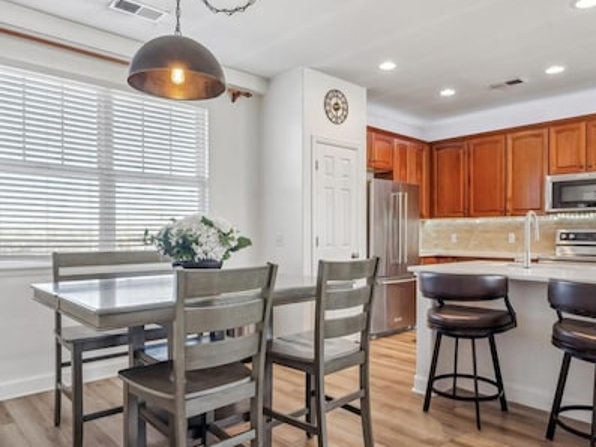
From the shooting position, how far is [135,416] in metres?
1.89

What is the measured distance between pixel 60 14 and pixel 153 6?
0.69 metres

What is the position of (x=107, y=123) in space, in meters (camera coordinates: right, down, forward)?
(-1.48, -0.78, 3.65)

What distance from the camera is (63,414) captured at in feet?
9.32

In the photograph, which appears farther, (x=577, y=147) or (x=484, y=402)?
(x=577, y=147)

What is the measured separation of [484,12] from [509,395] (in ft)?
8.33

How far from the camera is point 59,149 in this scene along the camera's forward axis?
340cm

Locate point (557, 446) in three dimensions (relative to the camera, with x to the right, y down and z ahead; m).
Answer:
(1.33, 1.14, 2.32)

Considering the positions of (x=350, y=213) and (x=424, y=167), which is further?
(x=424, y=167)

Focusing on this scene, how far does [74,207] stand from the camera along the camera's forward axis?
3.46 metres

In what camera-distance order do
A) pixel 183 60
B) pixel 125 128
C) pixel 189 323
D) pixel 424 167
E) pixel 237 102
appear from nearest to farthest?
pixel 189 323 → pixel 183 60 → pixel 125 128 → pixel 237 102 → pixel 424 167

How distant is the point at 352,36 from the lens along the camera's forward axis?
3.51m

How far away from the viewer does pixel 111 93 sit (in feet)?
12.1

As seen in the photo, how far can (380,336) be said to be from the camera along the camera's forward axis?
192 inches

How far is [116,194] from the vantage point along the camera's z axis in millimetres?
3670

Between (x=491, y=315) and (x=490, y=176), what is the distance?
11.0 ft

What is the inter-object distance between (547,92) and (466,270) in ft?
9.79

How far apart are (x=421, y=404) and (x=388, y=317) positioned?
6.66 ft

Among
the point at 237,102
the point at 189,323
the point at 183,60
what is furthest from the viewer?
the point at 237,102

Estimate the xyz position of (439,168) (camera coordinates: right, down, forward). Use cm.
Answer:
(187, -72, 606)

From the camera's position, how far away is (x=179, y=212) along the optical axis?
13.2 ft

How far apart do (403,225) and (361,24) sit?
100.0 inches

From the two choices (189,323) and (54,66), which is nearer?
(189,323)
